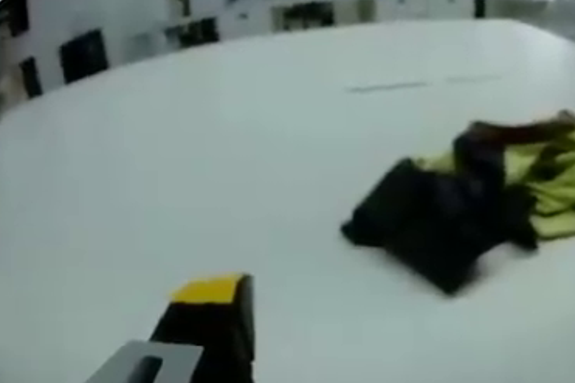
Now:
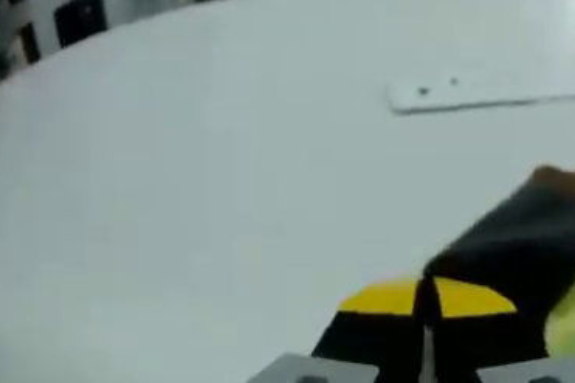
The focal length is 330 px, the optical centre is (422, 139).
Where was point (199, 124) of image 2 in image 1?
[249, 103]
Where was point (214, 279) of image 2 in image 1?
[271, 143]
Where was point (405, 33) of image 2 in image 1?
[359, 59]
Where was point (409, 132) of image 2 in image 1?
[355, 98]
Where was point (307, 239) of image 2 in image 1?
[310, 130]
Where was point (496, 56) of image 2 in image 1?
[410, 66]
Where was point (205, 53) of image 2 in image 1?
[236, 74]
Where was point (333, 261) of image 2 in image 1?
[320, 134]
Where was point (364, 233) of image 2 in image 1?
[332, 126]
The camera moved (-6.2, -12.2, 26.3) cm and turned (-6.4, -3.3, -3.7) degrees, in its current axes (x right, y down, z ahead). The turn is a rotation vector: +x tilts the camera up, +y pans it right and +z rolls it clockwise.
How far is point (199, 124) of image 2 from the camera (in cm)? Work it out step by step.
In image 1: (249, 103)
Lens distortion: too large to triangulate
Depth ≈ 23.9 cm
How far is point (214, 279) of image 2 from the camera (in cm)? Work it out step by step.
In image 1: (271, 143)
Lens distortion: too large to triangulate
Depth ≈ 13.3 cm
